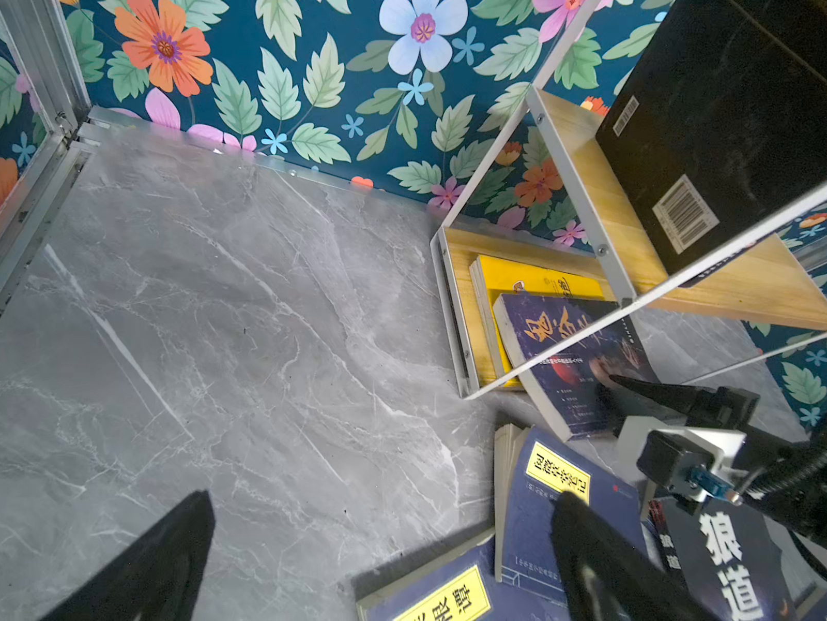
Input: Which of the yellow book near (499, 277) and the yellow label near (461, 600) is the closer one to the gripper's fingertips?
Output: yellow label
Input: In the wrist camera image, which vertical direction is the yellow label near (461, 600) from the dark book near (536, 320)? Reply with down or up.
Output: down
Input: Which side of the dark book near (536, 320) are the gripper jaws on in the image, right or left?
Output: left
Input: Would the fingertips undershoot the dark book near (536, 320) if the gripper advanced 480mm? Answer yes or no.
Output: No
